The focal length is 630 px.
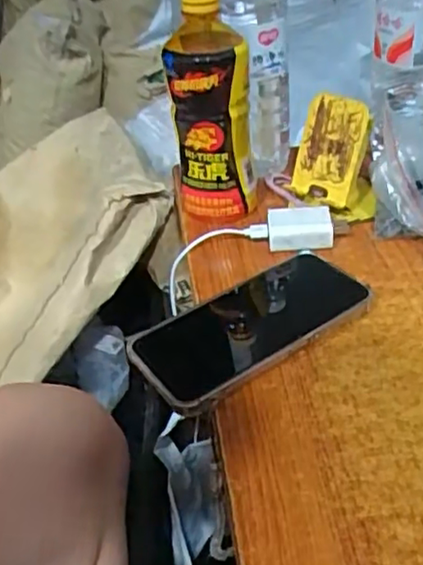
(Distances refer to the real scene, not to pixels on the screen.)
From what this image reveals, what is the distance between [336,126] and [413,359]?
22.7cm

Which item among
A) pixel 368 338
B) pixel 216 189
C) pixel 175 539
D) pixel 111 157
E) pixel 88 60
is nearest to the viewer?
pixel 368 338

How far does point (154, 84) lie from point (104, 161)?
604mm

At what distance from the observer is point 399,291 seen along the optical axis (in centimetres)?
46.6

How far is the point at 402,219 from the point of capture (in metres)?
0.494

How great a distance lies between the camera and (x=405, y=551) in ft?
1.004

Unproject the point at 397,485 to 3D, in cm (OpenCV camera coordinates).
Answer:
(10.2, 11.1, 33.6)

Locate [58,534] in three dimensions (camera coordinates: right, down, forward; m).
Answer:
(-0.078, 0.129, 0.328)

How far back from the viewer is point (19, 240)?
0.843m

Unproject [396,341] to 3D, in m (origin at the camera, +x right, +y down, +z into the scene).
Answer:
(0.128, 0.041, 0.425)

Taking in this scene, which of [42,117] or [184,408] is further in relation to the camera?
[42,117]

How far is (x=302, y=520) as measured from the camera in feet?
1.076

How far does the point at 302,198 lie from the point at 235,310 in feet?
0.442

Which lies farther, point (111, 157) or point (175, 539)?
point (111, 157)

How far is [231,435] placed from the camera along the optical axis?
1.234 feet

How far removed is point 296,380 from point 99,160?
463 millimetres

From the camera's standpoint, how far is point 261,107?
0.590 m

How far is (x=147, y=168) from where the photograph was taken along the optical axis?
28.44 inches

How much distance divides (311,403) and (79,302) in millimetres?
357

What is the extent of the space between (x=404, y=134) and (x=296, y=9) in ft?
1.934

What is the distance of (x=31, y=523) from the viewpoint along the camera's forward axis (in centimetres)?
32.3

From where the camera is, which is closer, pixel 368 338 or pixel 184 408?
pixel 184 408

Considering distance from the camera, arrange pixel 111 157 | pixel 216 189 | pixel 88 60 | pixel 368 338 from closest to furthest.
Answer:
pixel 368 338 < pixel 216 189 < pixel 111 157 < pixel 88 60
